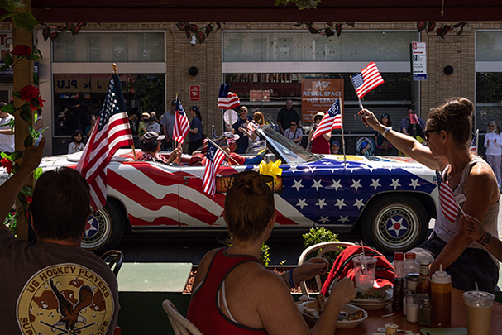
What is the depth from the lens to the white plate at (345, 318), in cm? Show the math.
Edges: (298, 308), (367, 316)
Actual size across the view ~ 34.8 cm
Apparent size = sqrt((367 - 298)**2 + (316 - 308)**2) = 69 px
Focal length ~ 580 px
Distance = focal length * actual size / apparent size = 580 * 34.8 / 69 = 292.5 cm
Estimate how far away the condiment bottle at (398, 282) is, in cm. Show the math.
Edges: (399, 251), (398, 312)
Actual size across the view ~ 31.1 cm
Apparent size = sqrt((399 - 398)**2 + (312 - 251)**2) = 61 px
Distance = focal length * actual size / apparent size = 580 * 31.1 / 61 = 295.7 cm
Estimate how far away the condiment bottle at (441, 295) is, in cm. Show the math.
Edges: (440, 270), (440, 326)
Actual size across the view ~ 26.5 cm
Apparent size = 326 - 270 = 56 px
Distance = focal length * actual size / apparent size = 580 * 26.5 / 56 = 274.5 cm
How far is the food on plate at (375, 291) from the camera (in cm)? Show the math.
Edges: (356, 291), (390, 288)
Actual size across the view ~ 18.7 cm
Apparent size = sqrt((390 - 356)**2 + (291 - 288)**2) = 34 px
Distance = focal length * actual size / apparent size = 580 * 18.7 / 34 = 319.0 cm
